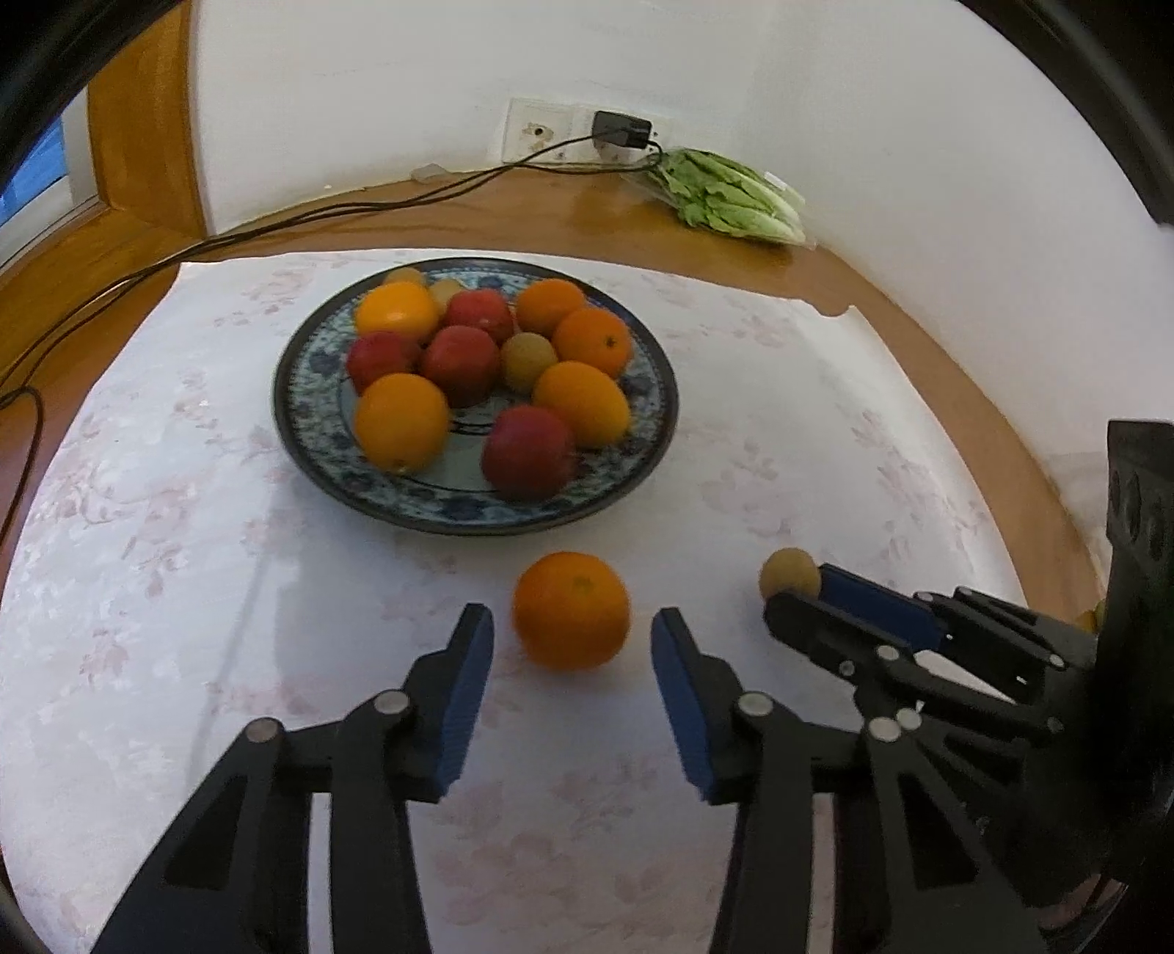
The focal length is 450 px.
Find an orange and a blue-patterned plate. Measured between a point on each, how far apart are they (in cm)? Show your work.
Orange: pixel (572, 610), depth ≈ 11.6 cm
Blue-patterned plate: pixel (446, 498), depth ≈ 15.3 cm
Gap in the image plane ≈ 5.3 cm
Depth gap = 15.3 - 11.6 = 3.7 cm
Straight-line distance = sqrt(gap in the image plane^2 + depth gap^2) = sqrt(5.3^2 + 3.7^2) = 6.5 cm
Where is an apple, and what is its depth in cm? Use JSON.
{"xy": [381, 352], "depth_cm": 15.3}
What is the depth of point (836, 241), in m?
0.510
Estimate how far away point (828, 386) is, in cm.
26.2
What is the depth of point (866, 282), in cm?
48.9
